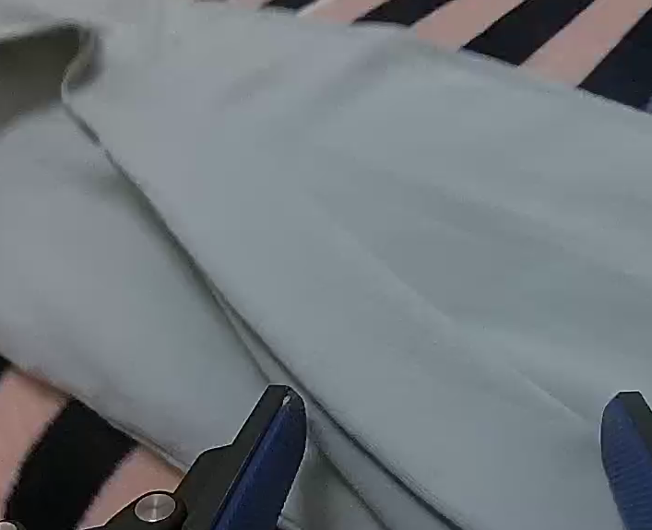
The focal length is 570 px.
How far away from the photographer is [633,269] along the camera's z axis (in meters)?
0.148

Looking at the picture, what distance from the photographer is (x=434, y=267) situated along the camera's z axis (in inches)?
6.55

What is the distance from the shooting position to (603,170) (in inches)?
6.99

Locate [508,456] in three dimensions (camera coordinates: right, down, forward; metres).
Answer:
(0.040, 0.044, 0.119)

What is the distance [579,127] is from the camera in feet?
0.637

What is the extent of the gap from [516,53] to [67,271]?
216 millimetres

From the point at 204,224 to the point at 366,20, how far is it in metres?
0.161

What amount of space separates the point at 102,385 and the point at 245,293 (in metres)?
0.056

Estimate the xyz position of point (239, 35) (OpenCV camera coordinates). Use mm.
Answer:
(-51, -122, 289)

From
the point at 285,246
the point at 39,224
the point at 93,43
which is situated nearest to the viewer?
the point at 285,246

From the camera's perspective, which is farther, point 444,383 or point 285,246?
point 285,246

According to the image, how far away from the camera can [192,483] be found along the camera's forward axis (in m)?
0.088

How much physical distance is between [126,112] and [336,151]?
0.379 feet

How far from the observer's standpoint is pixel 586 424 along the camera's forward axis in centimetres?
11.9

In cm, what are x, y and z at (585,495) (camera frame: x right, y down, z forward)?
(5.4, 5.1, 10.7)

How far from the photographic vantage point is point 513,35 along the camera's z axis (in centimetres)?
25.2

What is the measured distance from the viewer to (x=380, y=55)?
0.247 m

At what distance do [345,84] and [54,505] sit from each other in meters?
0.197

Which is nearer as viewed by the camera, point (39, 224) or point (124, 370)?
point (124, 370)

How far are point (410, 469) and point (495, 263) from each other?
70 mm

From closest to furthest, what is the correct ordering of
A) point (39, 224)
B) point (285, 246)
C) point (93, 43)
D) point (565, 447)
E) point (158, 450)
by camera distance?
1. point (565, 447)
2. point (158, 450)
3. point (285, 246)
4. point (39, 224)
5. point (93, 43)

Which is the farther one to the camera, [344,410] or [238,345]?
[238,345]

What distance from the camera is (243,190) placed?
0.201m
